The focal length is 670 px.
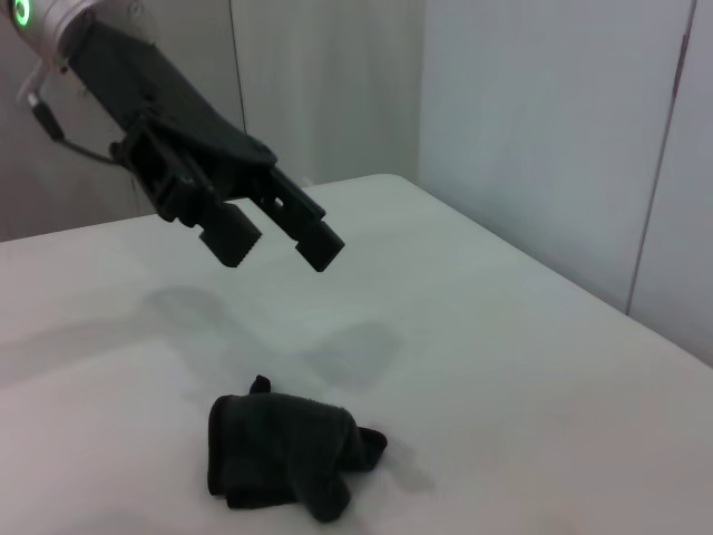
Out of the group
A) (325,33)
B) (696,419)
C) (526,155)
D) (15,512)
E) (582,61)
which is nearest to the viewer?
(15,512)

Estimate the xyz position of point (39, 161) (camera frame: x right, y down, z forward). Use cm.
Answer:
(-63.2, -21.2, 132.7)

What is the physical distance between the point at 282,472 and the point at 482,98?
1.665 feet

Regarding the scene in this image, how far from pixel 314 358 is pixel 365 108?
72.0 cm

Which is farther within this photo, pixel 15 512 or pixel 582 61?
pixel 582 61

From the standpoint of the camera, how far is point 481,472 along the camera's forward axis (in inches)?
16.53

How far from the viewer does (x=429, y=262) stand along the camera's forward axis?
664 mm

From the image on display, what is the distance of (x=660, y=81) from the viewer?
55.0cm

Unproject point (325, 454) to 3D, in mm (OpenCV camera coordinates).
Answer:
(-22, 106, 388)

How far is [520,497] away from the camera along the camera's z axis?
1.319 ft

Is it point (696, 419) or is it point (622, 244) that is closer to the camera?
point (696, 419)

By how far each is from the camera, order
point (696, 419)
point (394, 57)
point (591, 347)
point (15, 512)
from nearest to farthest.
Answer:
point (15, 512) → point (696, 419) → point (591, 347) → point (394, 57)

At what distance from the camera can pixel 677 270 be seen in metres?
0.57

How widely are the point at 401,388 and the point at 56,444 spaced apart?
0.762 feet

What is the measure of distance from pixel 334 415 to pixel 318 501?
0.05 metres

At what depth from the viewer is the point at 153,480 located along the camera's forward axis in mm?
410

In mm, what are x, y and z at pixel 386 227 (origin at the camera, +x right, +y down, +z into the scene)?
(24, -46, 734)

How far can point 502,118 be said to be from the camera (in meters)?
0.73

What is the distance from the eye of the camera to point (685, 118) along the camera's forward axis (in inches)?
21.13

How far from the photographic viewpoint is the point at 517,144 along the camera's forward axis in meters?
0.72

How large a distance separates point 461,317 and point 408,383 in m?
0.11

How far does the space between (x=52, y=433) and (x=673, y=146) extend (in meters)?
0.51
